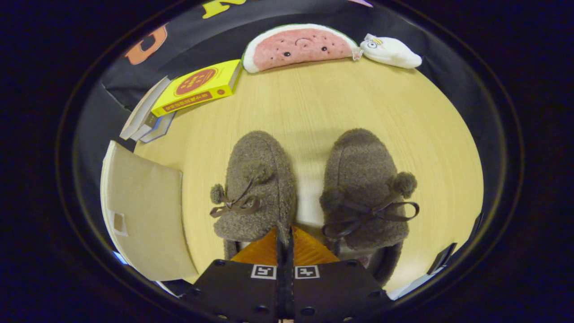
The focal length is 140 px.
Give me the direct distance from the table at <314, 99> to the point at <211, 174>. I need it in cm. 23.8 cm
So how far away from us is the point at <193, 254> in this picture in cm? 15.9 cm
What is the depth value of the table at <314, 99> in cm? 24.3 cm
Is the point at <211, 174> nearer the camera than the point at <315, 201> is? (Y/N) N
At what distance from the camera does the point at <329, 269> appear in cm? 6.0 cm
